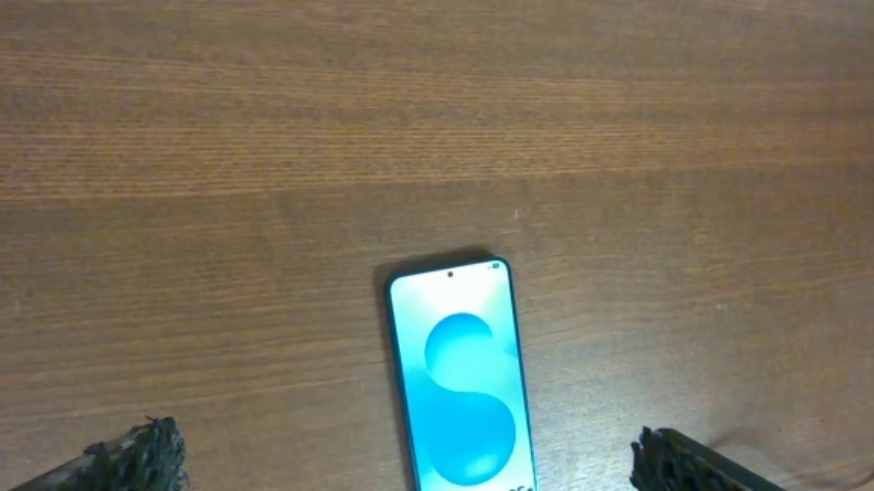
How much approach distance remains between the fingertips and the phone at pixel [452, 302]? 17.7 cm
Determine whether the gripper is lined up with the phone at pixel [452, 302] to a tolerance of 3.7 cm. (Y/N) N
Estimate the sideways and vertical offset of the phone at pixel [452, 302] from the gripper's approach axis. 2.0 cm to the right / 6.7 cm down
